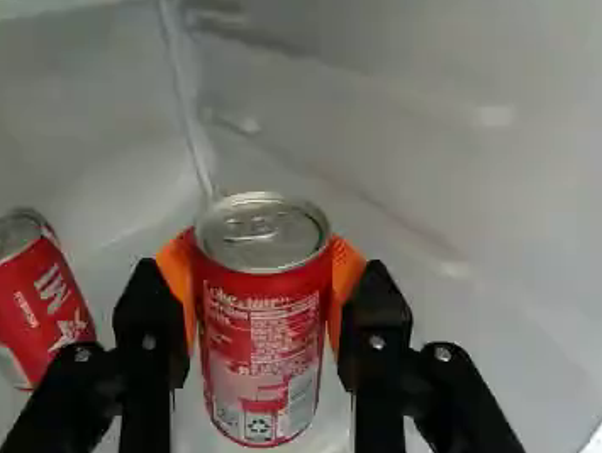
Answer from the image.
> What depth does the camera see the surface at (462, 326) at?
247mm
> Roughly how far is the surface at (139, 335) from the surface at (462, 326) in the actual scene?
185mm
> how far is it the surface at (156, 131) to the surface at (121, 447)
328mm
> From the camera's point of view, is the surface at (601, 119) more than 320mm away? Reply YES or NO.
NO
> Can you tell how far the surface at (121, 447) is from the camera?
100mm
> In this image, which is closer: the surface at (574, 296) or the surface at (139, 335)?
the surface at (139, 335)
> The surface at (601, 119) to the surface at (574, 296), how far?
79mm
